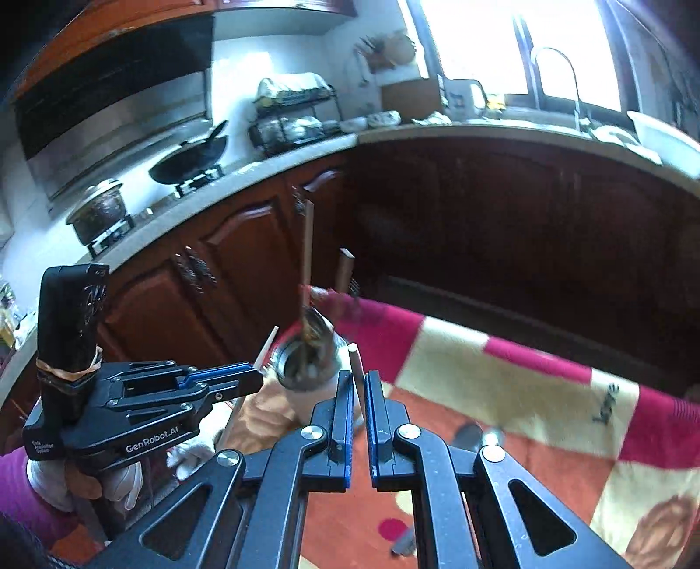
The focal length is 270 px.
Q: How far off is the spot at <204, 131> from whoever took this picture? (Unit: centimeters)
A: 91.0 centimeters
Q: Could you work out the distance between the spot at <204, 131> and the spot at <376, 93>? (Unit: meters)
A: 0.996 meters
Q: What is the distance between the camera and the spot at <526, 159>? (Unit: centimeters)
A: 59.3 centimeters
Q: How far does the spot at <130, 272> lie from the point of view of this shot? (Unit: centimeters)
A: 53.8 centimeters
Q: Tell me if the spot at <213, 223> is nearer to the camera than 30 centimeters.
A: nope
